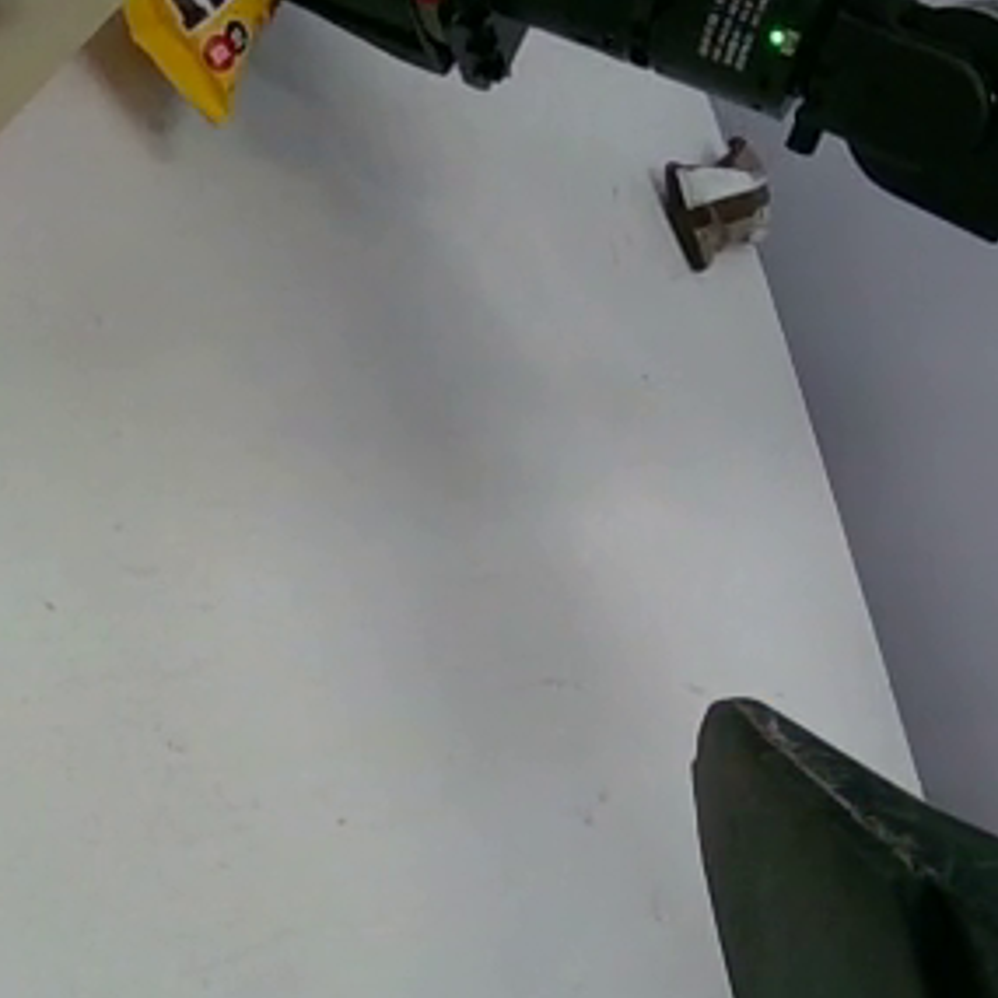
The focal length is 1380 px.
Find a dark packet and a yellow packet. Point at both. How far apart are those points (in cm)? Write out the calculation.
Dark packet: at (712, 208), depth ≈ 76.5 cm
Yellow packet: at (204, 22), depth ≈ 45.6 cm
Gap in the image plane ≈ 24.8 cm
Depth gap = 76.5 - 45.6 = 30.9 cm
Distance = sqrt(gap in the image plane^2 + depth gap^2) = sqrt(24.8^2 + 30.9^2) = 39.6 cm
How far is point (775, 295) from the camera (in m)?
0.903
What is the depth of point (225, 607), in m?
0.438
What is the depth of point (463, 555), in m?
0.538
